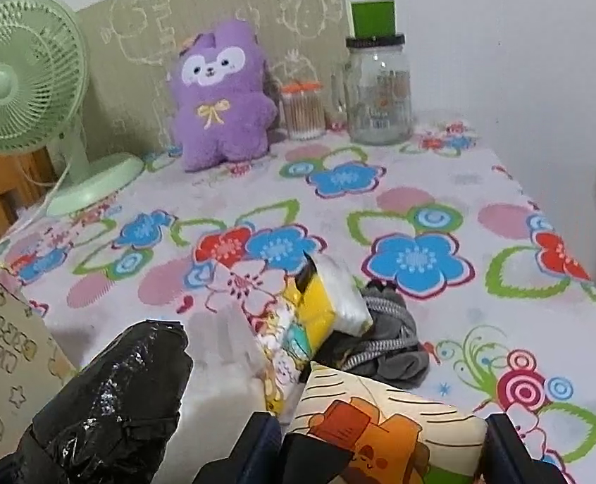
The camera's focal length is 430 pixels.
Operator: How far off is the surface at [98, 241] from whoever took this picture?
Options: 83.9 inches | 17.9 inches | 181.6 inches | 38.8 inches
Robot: 17.9 inches
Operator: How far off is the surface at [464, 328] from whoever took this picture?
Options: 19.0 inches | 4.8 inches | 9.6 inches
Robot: 9.6 inches
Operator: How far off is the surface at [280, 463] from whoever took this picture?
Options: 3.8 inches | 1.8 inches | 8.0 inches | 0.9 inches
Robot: 3.8 inches
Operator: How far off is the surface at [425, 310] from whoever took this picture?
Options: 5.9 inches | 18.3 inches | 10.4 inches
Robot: 10.4 inches
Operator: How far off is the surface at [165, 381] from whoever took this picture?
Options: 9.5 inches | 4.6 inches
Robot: 4.6 inches
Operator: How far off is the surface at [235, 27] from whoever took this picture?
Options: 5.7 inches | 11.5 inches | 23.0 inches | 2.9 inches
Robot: 23.0 inches
